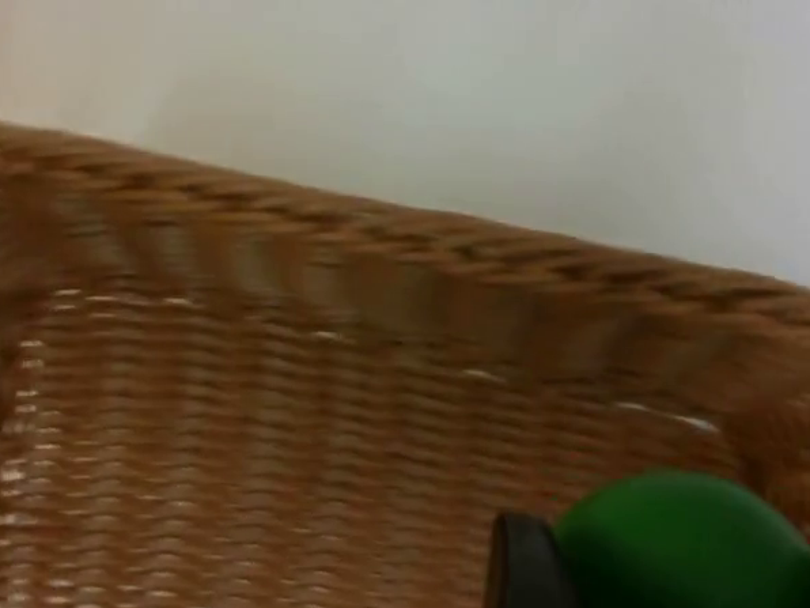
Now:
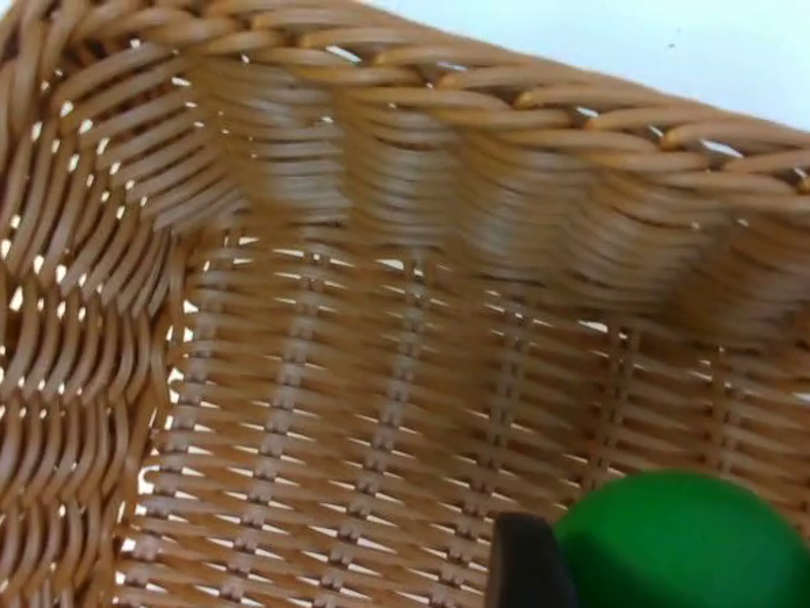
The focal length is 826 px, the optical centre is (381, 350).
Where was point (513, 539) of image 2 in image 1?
on the gripper
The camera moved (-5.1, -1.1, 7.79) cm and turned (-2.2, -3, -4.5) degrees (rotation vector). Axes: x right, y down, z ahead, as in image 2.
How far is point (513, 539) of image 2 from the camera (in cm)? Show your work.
Same point in image 1: it moves with the camera, so can't triangulate
Depth by eye ≈ 10.8 cm
